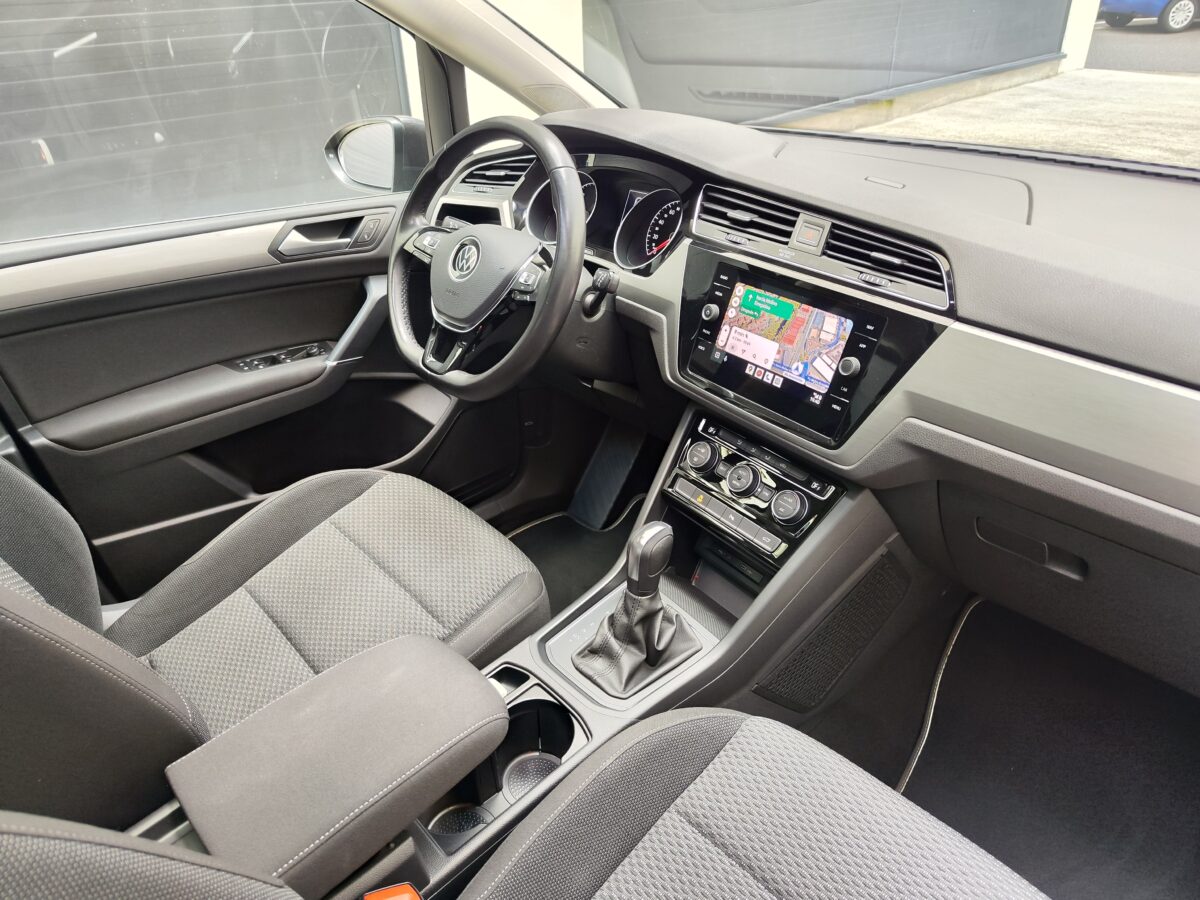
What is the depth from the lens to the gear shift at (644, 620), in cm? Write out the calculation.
Edges: (670, 525), (594, 683)
True size parallel to the image plane ≈ 21.2 cm
Apparent size = √((670 - 594)² + (683 - 525)²) = 175 px
Focal length ≈ 800 px
Depth = focal length × true size / apparent size = 800 × 21.2 / 175 = 96.9 cm
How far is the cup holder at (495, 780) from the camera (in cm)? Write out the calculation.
Edges: (429, 835), (566, 708)
True size parallel to the image plane ≈ 21.3 cm
Apparent size = √((566 - 429)² + (835 - 708)²) = 187 px
Depth = focal length × true size / apparent size = 800 × 21.3 / 187 = 91.1 cm
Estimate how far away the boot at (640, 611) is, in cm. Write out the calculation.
Edges: (670, 525), (592, 683)
True size parallel to the image plane ≈ 21.3 cm
Apparent size = √((670 - 592)² + (683 - 525)²) = 176 px
Depth = focal length × true size / apparent size = 800 × 21.3 / 176 = 96.8 cm
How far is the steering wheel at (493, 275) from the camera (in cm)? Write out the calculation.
Edges: (520, 116), (450, 396)
True size parallel to the image plane ≈ 38.6 cm
Apparent size = √((520 - 450)² + (396 - 116)²) = 289 px
Depth = focal length × true size / apparent size = 800 × 38.6 / 289 = 106.9 cm
